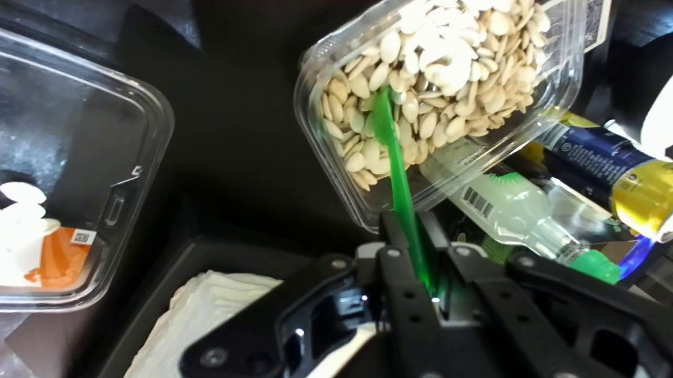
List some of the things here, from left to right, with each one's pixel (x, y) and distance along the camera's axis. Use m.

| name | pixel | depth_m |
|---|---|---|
| orange and white packet | [55, 260] | 0.246 |
| clear plastic container | [94, 138] | 0.217 |
| black tray | [195, 248] | 0.242 |
| pumpkin seed | [325, 106] | 0.229 |
| pumpkin seed | [332, 128] | 0.236 |
| pumpkin seed | [336, 109] | 0.228 |
| pumpkin seed | [355, 163] | 0.254 |
| pumpkin seed | [359, 84] | 0.225 |
| pumpkin seed | [370, 151] | 0.254 |
| pumpkin seed | [390, 44] | 0.217 |
| pumpkin seed | [428, 122] | 0.262 |
| pumpkin seed | [440, 102] | 0.256 |
| clear plastic bottle | [511, 209] | 0.265 |
| clear plastic container | [558, 88] | 0.268 |
| blue and yellow can | [598, 163] | 0.309 |

